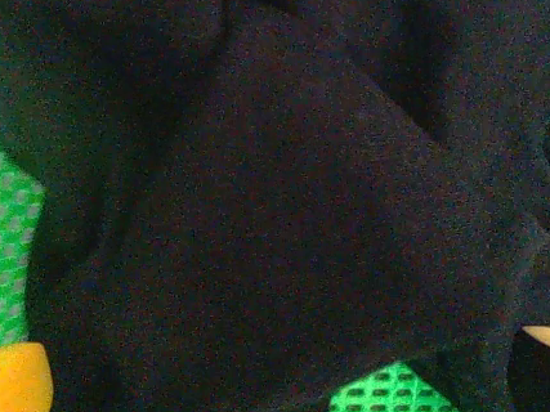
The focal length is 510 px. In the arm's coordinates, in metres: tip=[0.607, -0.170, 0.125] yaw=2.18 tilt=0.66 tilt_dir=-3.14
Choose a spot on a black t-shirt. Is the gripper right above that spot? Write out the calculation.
Black t-shirt: at (290, 218)
Spot straight below the gripper: (277, 354)
Offset right in the picture ~ 0.001 m
Offset up in the picture ~ 0.025 m
Picture right, in the arm's axes = (cos(yaw), sin(yaw)) = (cos(2.18), sin(2.18)) = (-0.572, 0.820)
Picture up, in the arm's axes = (-sin(yaw), cos(yaw)) = (-0.820, -0.572)
Move = offset right * picture right + offset up * picture up = 0.001 * (-0.572, 0.820) + 0.025 * (-0.820, -0.572) = (-0.021, -0.013) m
New position = tip + move = (0.607, -0.170) + (-0.021, -0.013) = (0.586, -0.183) m
Length of the move = sqrt((-0.021)**2 + (-0.013)**2) = 0.025 m
Lined up (within 0.02 m)? 0.025 >= 0.02, so no
